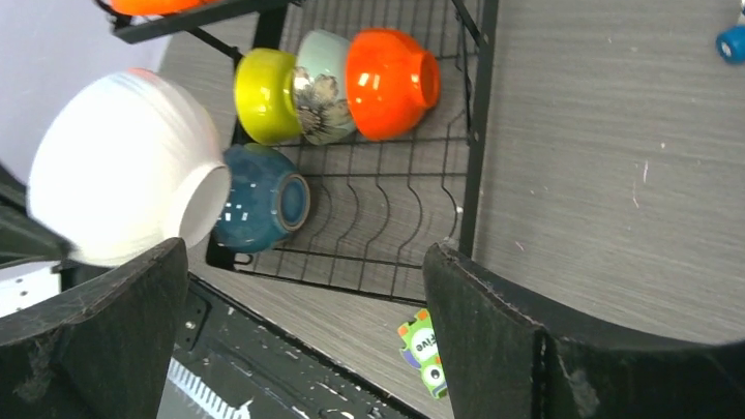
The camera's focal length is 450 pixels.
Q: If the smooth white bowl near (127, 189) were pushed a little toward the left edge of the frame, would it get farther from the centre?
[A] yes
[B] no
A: [A] yes
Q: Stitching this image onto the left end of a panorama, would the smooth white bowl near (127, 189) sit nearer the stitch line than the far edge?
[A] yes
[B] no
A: [B] no
